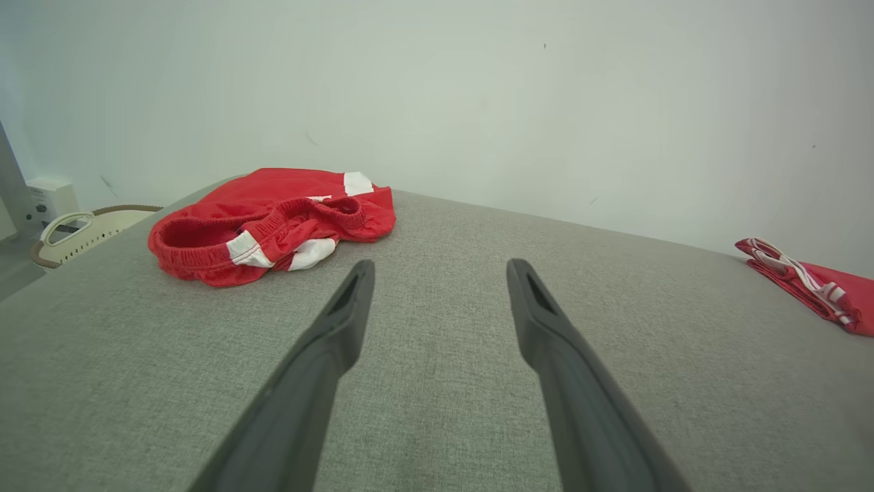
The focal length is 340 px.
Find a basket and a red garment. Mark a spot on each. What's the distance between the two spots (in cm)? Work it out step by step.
Basket: pixel (110, 219), depth ≈ 66.4 cm
Red garment: pixel (274, 217), depth ≈ 26.5 cm
Offset across the image ≈ 53.7 cm
Depth offset = 66.4 - 26.5 = 39.9 cm
Distance = √(offset across the image² + depth offset²) = √(53.7² + 39.9²) = 66.9 cm
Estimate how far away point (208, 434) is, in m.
0.166
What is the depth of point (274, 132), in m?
0.617
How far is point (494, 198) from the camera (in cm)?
64.6
